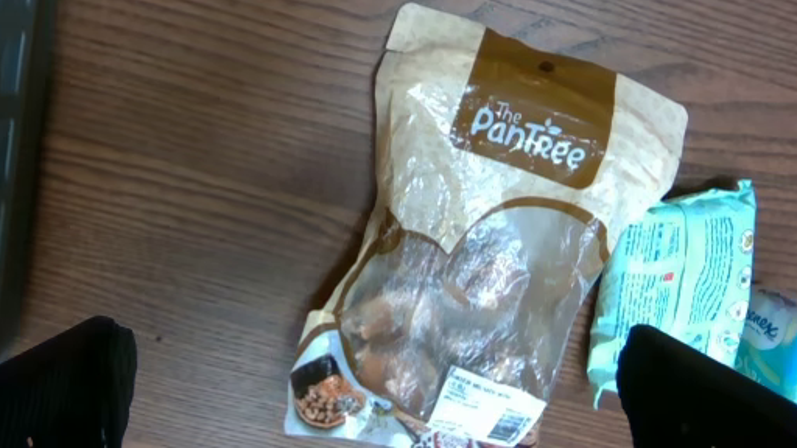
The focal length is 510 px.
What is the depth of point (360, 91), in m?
0.259
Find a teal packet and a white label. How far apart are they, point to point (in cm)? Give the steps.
Teal packet: pixel (677, 269), depth ≈ 25.4 cm
White label: pixel (484, 411), depth ≈ 24.9 cm
Difference across the image ≈ 12.1 cm
Depth difference = 25.4 − 24.9 = 0.5 cm
Total distance = √(difference across the image² + depth difference²) = √(12.1² + 0.5²) = 12.1 cm
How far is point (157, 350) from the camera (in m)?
0.276
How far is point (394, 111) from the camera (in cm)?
23.8
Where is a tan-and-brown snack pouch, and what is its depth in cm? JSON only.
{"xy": [530, 143], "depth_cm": 23.2}
